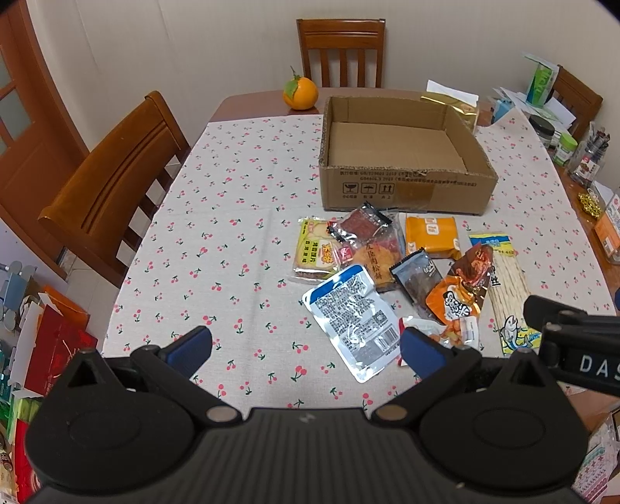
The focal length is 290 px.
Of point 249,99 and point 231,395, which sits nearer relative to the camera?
point 231,395

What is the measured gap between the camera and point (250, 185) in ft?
1.503

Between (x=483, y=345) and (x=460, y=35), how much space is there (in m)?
1.434

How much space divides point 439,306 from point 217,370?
0.838 ft

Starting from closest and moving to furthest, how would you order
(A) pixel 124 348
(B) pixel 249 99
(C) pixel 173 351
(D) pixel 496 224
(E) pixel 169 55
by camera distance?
(C) pixel 173 351
(A) pixel 124 348
(D) pixel 496 224
(B) pixel 249 99
(E) pixel 169 55

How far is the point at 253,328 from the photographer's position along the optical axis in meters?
0.317

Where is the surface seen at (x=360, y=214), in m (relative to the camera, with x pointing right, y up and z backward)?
(0.070, 0.060, -0.371)

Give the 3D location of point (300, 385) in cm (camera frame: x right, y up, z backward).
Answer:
(-0.7, -12.8, -27.7)

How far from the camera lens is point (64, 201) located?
0.324 metres

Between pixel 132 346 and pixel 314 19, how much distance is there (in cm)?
133.6

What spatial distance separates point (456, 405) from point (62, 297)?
1.602 metres

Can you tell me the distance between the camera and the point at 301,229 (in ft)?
1.212

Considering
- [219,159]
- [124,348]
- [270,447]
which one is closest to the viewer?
[270,447]

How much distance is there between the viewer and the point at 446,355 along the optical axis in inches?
3.73

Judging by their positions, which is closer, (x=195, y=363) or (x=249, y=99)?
(x=195, y=363)

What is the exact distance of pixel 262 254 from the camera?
375mm

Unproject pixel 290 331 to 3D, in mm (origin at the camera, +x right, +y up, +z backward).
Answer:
(-18, -79, -312)

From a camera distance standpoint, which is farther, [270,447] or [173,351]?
[173,351]

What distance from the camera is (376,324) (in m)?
0.296

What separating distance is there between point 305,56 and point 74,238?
3.891ft

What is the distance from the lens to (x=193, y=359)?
117 mm

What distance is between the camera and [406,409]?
61mm

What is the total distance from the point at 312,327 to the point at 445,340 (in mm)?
146
